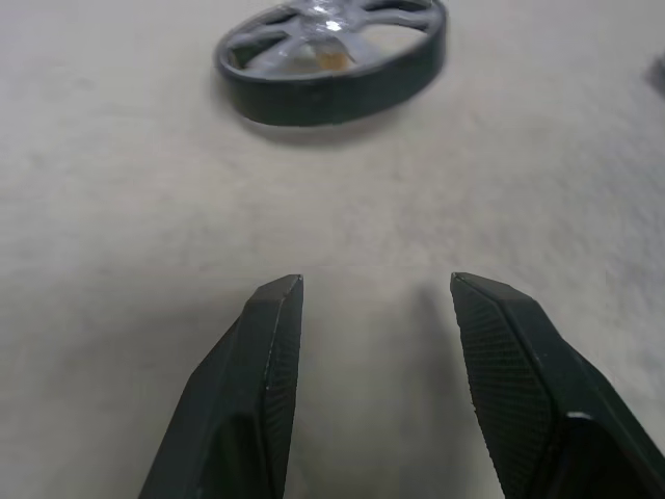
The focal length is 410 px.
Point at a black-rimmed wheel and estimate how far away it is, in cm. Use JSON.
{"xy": [356, 82], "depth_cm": 13.2}
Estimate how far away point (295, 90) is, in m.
0.135
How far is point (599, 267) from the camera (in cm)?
13.0
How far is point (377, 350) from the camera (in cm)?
10.6
